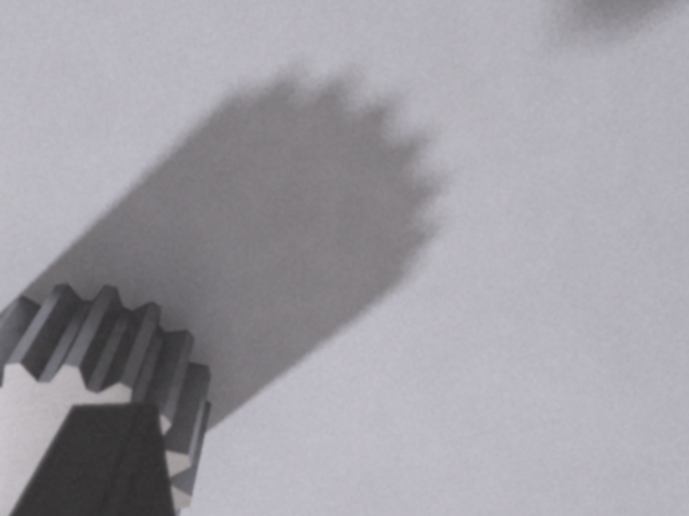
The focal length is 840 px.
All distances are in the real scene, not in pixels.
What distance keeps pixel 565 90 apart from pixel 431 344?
0.048 meters

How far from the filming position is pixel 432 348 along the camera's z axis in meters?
0.145

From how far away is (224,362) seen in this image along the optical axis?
0.146 meters

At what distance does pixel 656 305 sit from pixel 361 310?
5.0cm

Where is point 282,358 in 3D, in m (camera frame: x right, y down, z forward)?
(-0.011, 0.018, 0.146)

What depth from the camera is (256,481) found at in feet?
0.518

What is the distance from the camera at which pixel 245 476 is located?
0.516 feet

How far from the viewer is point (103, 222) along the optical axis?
0.439 feet

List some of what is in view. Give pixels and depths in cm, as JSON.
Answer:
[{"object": "gear", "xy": [40, 389], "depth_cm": 11.9}]

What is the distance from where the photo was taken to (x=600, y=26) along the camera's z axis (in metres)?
0.121

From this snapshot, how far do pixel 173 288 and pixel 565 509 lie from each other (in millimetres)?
87

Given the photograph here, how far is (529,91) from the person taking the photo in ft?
0.412

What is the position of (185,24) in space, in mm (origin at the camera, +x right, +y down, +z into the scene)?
(-23, -34, 120)

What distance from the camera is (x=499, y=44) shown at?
0.122 metres
